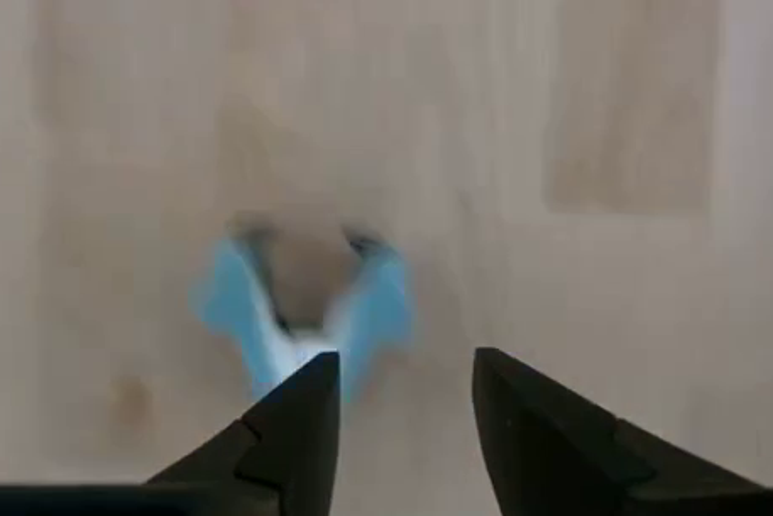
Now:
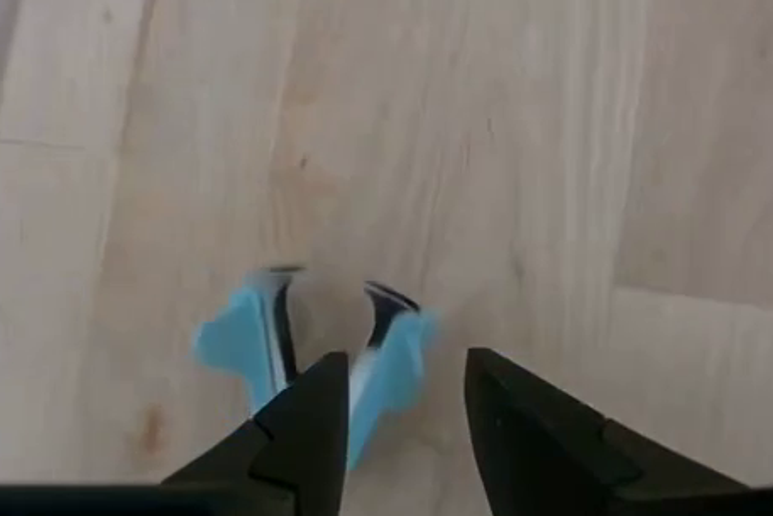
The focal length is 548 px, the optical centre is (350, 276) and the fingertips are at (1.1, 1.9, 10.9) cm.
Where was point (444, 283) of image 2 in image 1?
[396, 219]
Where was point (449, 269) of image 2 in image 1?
[403, 205]
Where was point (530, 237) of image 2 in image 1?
[466, 165]
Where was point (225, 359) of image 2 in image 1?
[219, 317]
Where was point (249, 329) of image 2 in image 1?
[238, 287]
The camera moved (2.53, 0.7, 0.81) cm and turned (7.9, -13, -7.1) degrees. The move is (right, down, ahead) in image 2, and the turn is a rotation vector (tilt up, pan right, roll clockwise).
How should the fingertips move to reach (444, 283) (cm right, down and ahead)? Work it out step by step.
In image 1: (396, 219)
Lens distortion: small
With the camera's turn undone = (396, 219) rotated by (-7.9, 13, 7.1) degrees = (528, 308)
Disparity in x = 528 - 444 = 84 px
Pixels from centre = 528 - 350 = 178 px
Depth = (focal length × move right - pixels from centre × move ahead) / disparity = (548 × 2.53 - 178 × 0.81) / 84 = (1386.44 - 144.18) / 84 = 1242.26 / 84 = 14.8 cm
Right of the camera = (x - centre x) × depth / focal length = (444 - 350) × 14.8 / 548 = 2.5 cm
Down from the camera = (y - centre y) × depth / focal length = (283 - 276) × 14.8 / 548 = 0.2 cm
From the fingertips = (right, down, depth) - fingertips = (2.5, 0.2, 14.8) - (1.1, 1.9, 10.9) = (1.4, -1.7, 3.9) cm
Is that point where the fingertips would close? no
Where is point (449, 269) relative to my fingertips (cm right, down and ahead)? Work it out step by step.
In image 1: (403, 205)
Lens distortion: small
With the camera's turn undone = (403, 205) rotated by (-7.9, 13, 7.1) degrees = (537, 295)
Disparity in x = 537 - 449 = 88 px
Pixels from centre = 537 - 350 = 187 px
Depth = (focal length × move right - pixels from centre × move ahead) / disparity = (548 × 2.53 - 187 × 0.81) / 88 = (1386.44 - 151.47) / 88 = 1234.97 / 88 = 14.0 cm
Right of the camera = (x - centre x) × depth / focal length = (449 - 350) × 14.0 / 548 = 2.5 cm
Down from the camera = (y - centre y) × depth / focal length = (269 - 276) × 14.0 / 548 = -0.2 cm
From the fingertips = (right, down, depth) - fingertips = (2.5, -0.2, 14.0) - (1.1, 1.9, 10.9) = (1.4, -2.1, 3.1) cm
Is that point where the fingertips would close? no
